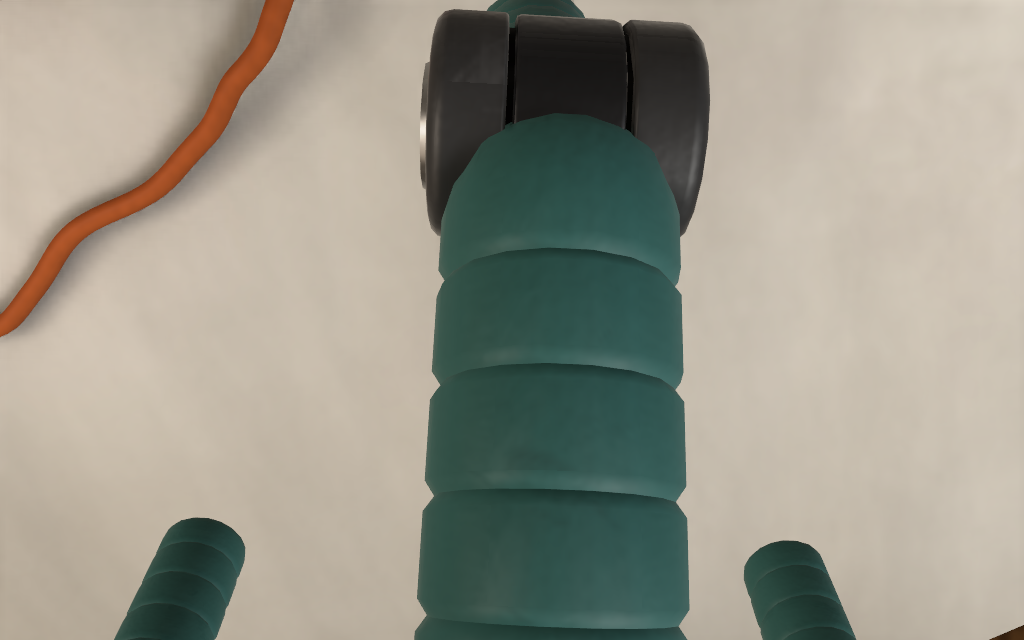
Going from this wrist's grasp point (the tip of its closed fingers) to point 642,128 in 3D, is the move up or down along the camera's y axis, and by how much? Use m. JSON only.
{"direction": "up", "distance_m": 0.026}

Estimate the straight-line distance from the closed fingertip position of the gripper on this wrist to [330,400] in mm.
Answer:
252

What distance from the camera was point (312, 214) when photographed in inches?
12.59

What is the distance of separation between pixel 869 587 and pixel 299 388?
30.9 centimetres

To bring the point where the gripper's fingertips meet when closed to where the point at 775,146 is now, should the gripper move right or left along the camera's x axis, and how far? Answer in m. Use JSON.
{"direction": "right", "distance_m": 0.098}

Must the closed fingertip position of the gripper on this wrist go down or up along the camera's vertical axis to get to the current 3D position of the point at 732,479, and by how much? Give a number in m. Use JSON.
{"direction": "down", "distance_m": 0.060}

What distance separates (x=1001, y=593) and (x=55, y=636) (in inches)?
20.06

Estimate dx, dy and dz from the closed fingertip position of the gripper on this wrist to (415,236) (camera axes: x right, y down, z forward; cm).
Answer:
(-3.7, -4.9, 19.5)

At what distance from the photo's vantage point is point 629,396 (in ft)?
0.13

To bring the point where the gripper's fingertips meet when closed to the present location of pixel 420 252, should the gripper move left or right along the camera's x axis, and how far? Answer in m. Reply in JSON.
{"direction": "left", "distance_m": 0.035}

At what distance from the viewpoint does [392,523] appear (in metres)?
0.41

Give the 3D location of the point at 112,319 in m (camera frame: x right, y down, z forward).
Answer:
(-0.167, 0.000, 0.345)

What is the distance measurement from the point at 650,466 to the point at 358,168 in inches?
11.21

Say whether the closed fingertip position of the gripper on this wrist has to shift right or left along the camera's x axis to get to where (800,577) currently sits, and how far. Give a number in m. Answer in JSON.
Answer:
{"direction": "right", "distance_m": 0.048}

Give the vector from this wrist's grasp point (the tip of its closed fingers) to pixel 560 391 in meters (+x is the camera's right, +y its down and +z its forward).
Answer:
(0.003, -0.012, -0.091)

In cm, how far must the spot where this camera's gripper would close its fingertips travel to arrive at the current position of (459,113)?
8.9

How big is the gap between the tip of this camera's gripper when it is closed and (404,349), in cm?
22.8

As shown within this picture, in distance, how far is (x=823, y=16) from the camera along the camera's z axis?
0.28 metres

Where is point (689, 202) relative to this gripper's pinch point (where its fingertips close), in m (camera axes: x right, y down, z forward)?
(0.011, -0.023, -0.082)

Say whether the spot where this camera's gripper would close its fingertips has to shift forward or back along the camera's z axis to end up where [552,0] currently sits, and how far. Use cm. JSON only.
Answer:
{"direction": "back", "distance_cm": 4.3}
